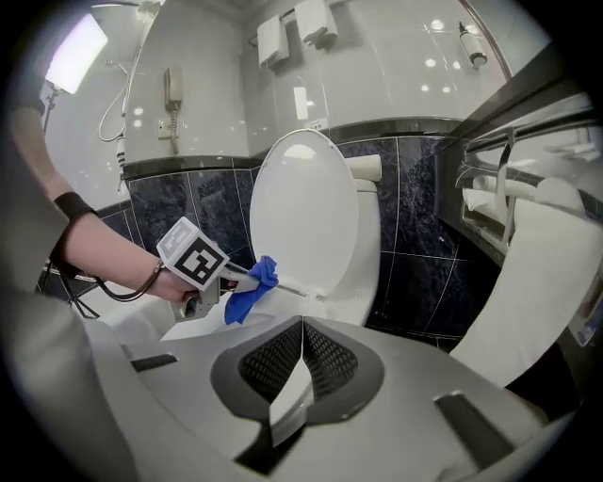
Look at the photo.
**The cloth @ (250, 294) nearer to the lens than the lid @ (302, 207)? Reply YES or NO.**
YES

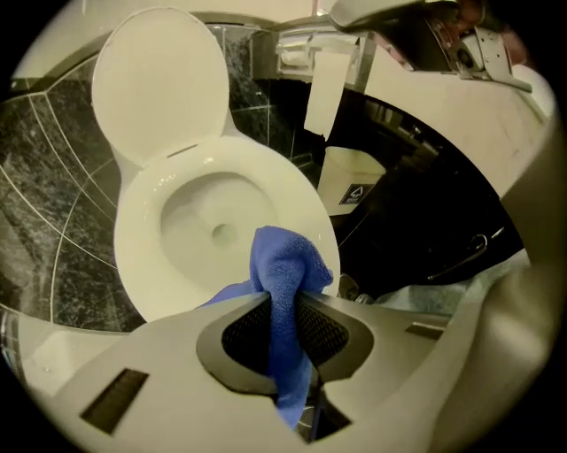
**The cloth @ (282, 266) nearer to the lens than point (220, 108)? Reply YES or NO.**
YES

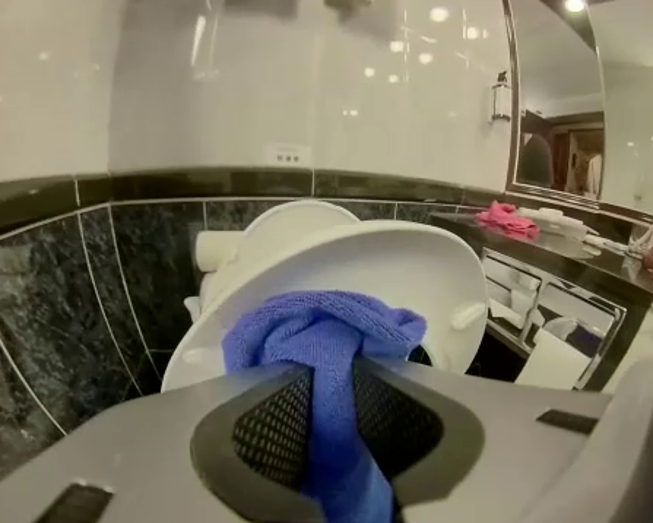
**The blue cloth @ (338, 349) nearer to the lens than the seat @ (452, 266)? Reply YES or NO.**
YES

